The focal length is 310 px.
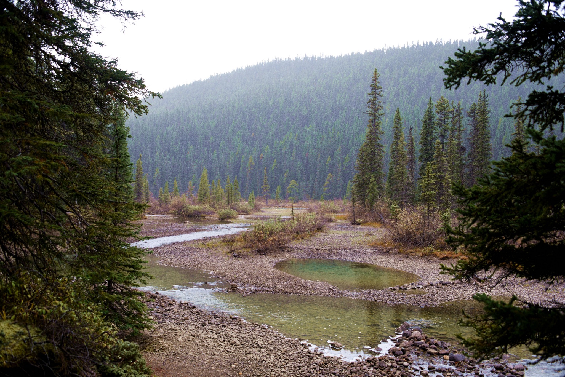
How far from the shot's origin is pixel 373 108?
45.2 meters

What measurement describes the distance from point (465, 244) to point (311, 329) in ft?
21.8

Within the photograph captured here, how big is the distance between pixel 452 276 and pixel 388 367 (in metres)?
12.0

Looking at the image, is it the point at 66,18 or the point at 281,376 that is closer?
the point at 66,18

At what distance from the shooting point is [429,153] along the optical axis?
40.3 metres

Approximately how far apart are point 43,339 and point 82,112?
4038 millimetres

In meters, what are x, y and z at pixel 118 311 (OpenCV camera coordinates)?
(-3.67, 2.76, 6.95)

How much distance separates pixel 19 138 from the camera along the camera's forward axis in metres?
3.80

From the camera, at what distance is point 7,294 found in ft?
13.1

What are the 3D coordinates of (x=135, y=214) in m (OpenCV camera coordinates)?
(-2.85, 0.51, 6.00)

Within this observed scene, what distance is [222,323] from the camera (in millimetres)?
9523

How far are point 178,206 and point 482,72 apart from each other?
5779 centimetres

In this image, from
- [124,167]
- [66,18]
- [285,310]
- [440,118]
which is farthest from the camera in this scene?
[440,118]

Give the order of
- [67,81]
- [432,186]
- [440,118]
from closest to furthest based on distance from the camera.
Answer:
[67,81]
[432,186]
[440,118]

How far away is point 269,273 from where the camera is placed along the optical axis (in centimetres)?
1633

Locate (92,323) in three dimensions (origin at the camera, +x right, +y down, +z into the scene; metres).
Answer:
(-2.78, 1.98, 4.53)

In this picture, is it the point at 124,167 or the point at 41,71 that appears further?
the point at 124,167

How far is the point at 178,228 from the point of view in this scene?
36.6 m

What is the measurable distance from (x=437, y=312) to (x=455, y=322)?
108cm

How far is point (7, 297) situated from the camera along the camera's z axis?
396cm

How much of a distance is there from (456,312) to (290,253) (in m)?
12.7

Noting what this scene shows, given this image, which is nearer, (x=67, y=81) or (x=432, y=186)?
(x=67, y=81)

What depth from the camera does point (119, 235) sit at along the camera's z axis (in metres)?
5.84
